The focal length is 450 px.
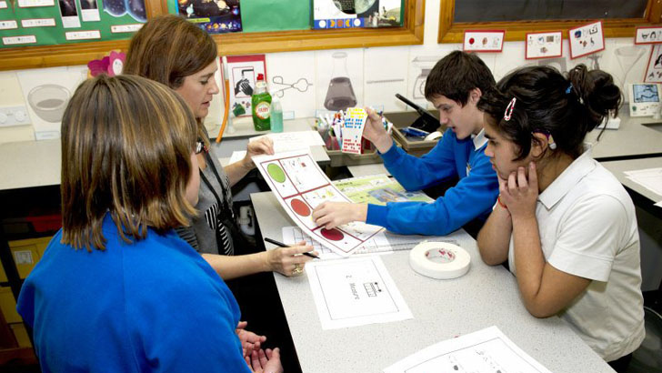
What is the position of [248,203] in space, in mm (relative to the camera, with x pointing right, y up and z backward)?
(-423, -87, -2328)

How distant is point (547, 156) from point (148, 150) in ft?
3.04

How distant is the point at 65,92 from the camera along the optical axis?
2.26 m

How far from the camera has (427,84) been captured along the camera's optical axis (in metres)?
1.61

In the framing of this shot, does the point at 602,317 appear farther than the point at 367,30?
No

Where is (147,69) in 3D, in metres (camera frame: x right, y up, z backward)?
(-0.53, 0.34, -1.30)

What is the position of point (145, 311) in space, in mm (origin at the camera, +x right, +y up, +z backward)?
(-276, -186, -675)

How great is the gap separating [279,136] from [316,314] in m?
1.26

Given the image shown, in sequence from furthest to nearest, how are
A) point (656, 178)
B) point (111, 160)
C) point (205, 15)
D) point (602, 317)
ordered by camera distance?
point (205, 15) → point (656, 178) → point (602, 317) → point (111, 160)

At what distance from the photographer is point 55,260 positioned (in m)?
0.74

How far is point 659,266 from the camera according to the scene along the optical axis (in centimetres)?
236

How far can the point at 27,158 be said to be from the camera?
208cm

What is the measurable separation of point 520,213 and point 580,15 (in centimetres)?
196

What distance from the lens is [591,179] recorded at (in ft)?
3.55

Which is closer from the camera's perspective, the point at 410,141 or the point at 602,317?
the point at 602,317

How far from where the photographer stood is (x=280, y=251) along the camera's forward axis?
1227 millimetres

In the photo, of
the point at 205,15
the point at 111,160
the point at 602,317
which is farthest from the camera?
the point at 205,15

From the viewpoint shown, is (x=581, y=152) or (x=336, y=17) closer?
(x=581, y=152)

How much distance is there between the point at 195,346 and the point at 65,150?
372mm

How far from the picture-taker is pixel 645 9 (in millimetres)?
2594

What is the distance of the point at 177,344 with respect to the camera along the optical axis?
69cm

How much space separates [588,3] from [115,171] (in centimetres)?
273

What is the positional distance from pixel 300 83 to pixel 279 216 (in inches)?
42.6
